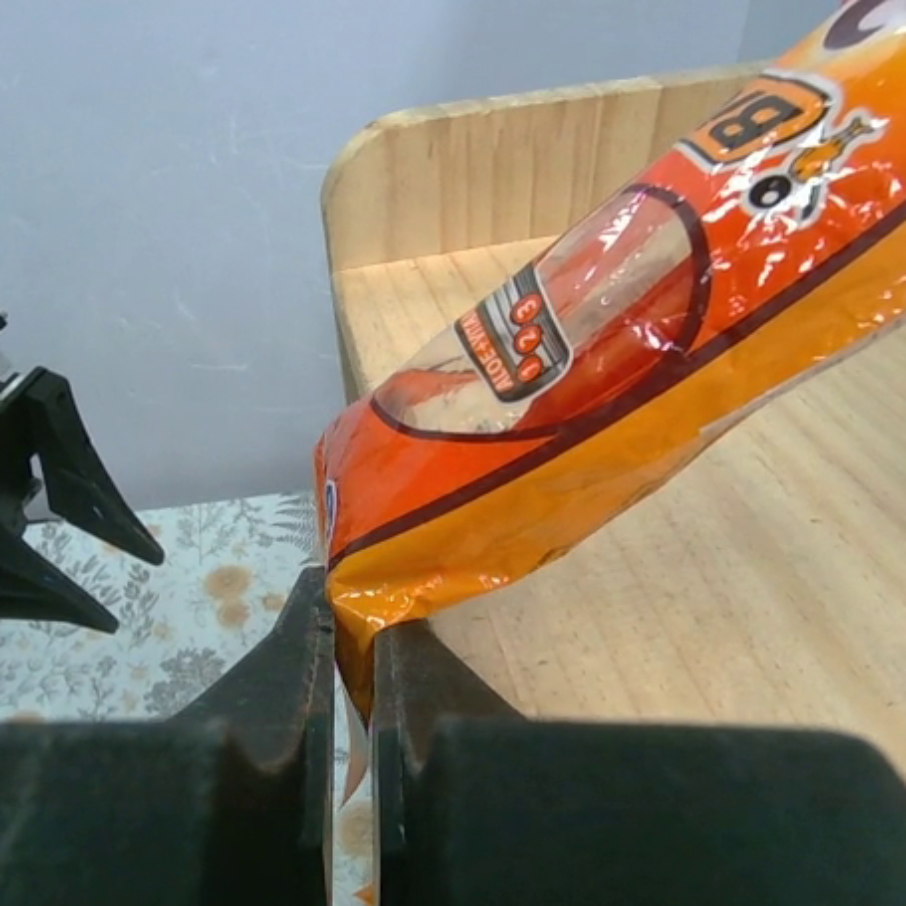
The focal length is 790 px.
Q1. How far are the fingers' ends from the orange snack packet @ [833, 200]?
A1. Estimated at 9.7 centimeters.

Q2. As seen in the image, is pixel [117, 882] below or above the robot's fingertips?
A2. In the image, pixel [117, 882] is below the robot's fingertips.

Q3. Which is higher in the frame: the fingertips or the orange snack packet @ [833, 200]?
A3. In the frame, the orange snack packet @ [833, 200] appears higher than the fingertips.

